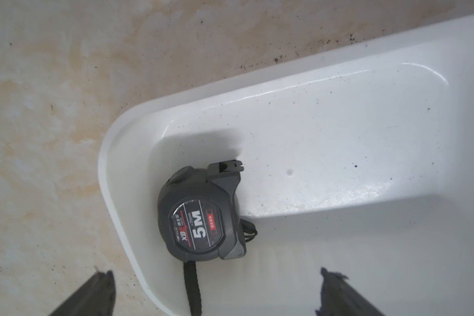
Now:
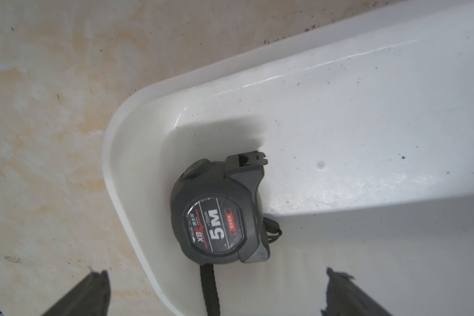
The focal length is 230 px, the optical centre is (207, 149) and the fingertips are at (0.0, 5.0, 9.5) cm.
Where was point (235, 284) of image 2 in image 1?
[216, 279]
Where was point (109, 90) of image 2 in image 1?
[101, 103]
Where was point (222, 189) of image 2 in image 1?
[204, 192]
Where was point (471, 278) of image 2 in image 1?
[412, 266]
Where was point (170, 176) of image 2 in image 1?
[157, 182]
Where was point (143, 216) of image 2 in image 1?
[132, 217]
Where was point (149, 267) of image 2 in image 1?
[138, 266]
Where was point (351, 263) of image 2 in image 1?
[318, 258]
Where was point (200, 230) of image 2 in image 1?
[184, 229]
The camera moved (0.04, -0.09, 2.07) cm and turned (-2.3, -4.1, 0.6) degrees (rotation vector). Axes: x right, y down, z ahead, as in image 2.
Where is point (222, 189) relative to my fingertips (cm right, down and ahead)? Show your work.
In image 1: (204, 192)
Lens distortion: small
Corrected for the turn = (204, 192) rotated by (2.3, 4.1, -0.6) degrees = (221, 183)
Parallax in y = 183 - 189 = -6 px, too small to triangulate
Depth by eye ~ 14.3 cm
Right of the camera ~ 0.9 cm
Down from the camera ~ 2.3 cm
Offset = (right, down, depth) - fingertips = (0.9, 2.3, 14.3) - (0.0, 5.0, 9.5) = (0.9, -2.7, 4.8) cm
Between the fingers? no
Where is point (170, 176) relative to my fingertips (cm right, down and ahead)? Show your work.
In image 1: (157, 182)
Lens distortion: small
Corrected for the turn = (157, 182) rotated by (2.3, 4.1, -0.6) degrees = (174, 173)
Parallax in x = 174 - 170 = 4 px, too small to triangulate
Depth by eye ~ 17.9 cm
Right of the camera = (x - centre x) * depth / focal length = (170 - 207) * 17.9 / 230 = -2.9 cm
Down from the camera = (y - centre y) * depth / focal length = (176 - 149) * 17.9 / 230 = 2.1 cm
Offset = (right, down, depth) - fingertips = (-2.9, 2.1, 17.9) - (0.0, 5.0, 9.5) = (-2.9, -2.9, 8.4) cm
Between the fingers? no
